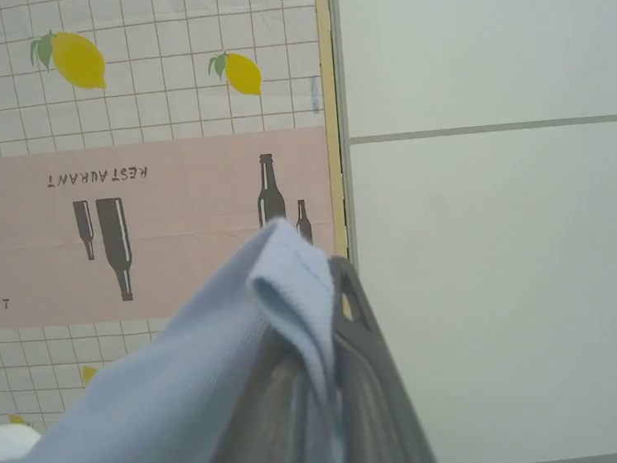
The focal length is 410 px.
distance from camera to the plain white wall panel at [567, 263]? ~85.9 cm.
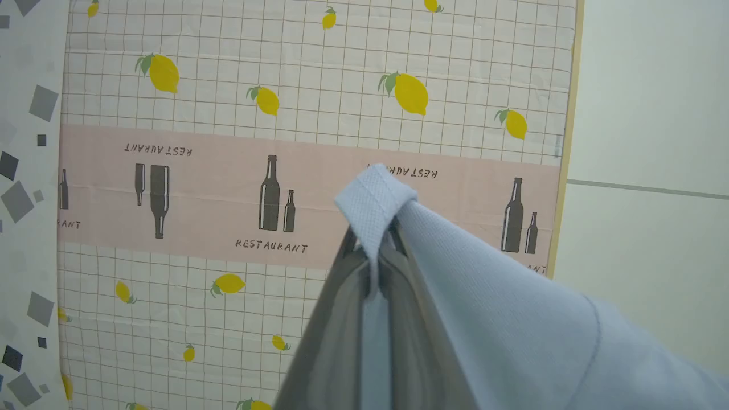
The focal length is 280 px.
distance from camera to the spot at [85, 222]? ~67.4 cm.
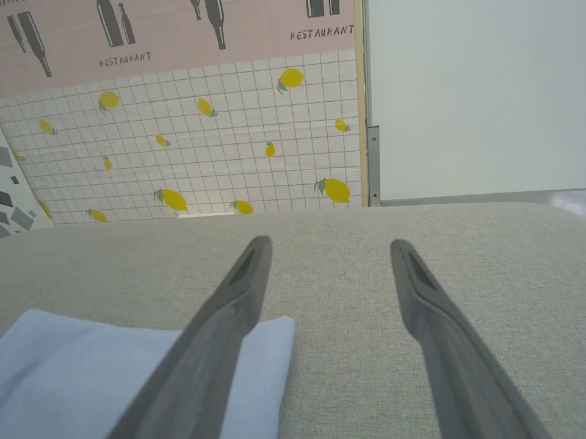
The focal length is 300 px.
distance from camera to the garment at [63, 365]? ~24.1 cm.
